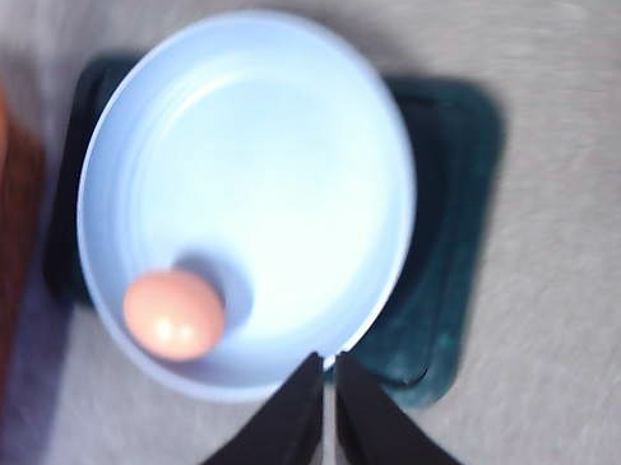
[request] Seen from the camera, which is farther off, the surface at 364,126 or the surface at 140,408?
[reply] surface at 140,408
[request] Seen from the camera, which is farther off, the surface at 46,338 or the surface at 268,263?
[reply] surface at 46,338
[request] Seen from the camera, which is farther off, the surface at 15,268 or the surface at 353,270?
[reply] surface at 15,268
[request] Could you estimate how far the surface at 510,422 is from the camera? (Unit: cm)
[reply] 26.8
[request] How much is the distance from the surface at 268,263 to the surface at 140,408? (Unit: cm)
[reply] 12.5
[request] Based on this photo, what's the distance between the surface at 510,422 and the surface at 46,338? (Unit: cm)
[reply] 29.5
